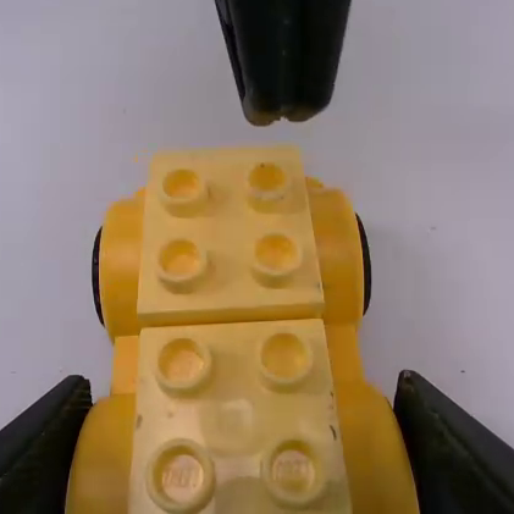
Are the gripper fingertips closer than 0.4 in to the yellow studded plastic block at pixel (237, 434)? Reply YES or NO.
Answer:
NO
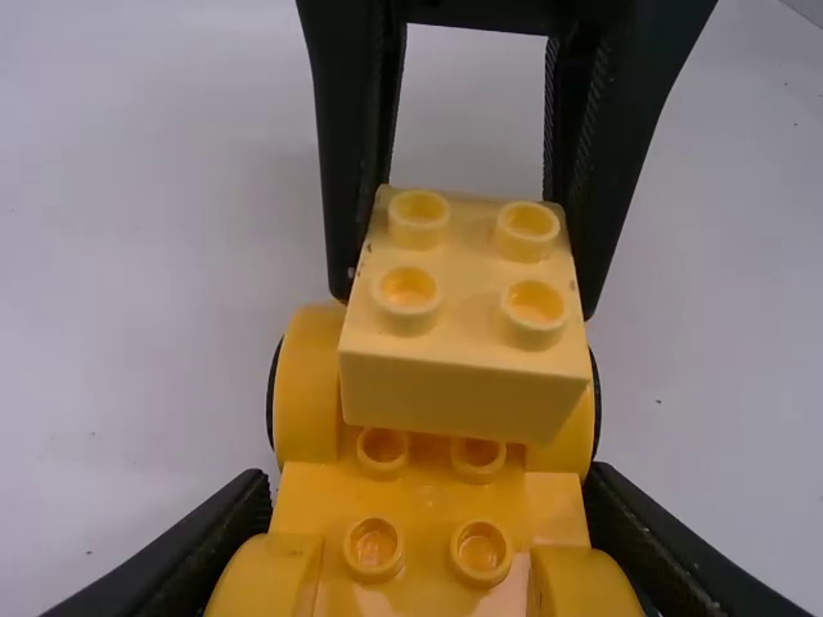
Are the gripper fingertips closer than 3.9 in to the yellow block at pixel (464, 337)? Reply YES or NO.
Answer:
YES
